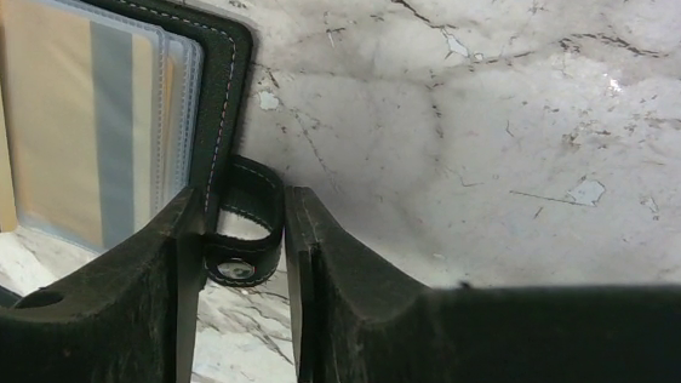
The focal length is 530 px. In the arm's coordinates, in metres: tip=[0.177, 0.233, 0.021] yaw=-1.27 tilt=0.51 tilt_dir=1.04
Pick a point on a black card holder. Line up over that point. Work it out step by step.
Black card holder: at (239, 186)
Spot straight below the gripper: (253, 186)
Error right in the picture: about -0.004 m
Error up in the picture: about -0.001 m
Picture right, in the arm's axes = (cos(yaw), sin(yaw)) = (cos(-1.27), sin(-1.27)) = (0.296, -0.955)
Picture up, in the arm's axes = (-sin(yaw), cos(yaw)) = (0.955, 0.296)
Move = error right * picture right + error up * picture up = -0.004 * (0.296, -0.955) + (-0.001) * (0.955, 0.296) = (-0.002, 0.004) m
New position = tip + move = (0.177, 0.233) + (-0.002, 0.004) = (0.175, 0.237) m
Length of the move = sqrt((-0.002)^2 + 0.004^2) = 0.004 m
Already lined up (within 0.02 m)? 0.004 < 0.02, so yes
